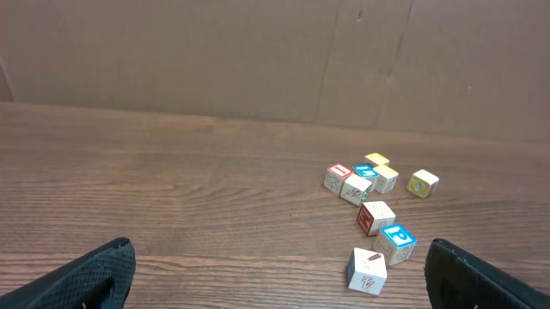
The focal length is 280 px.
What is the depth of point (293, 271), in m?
0.288
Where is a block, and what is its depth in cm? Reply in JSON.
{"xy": [367, 275], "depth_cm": 26.3}
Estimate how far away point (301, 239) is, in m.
0.328
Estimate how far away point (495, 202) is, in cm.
44.4
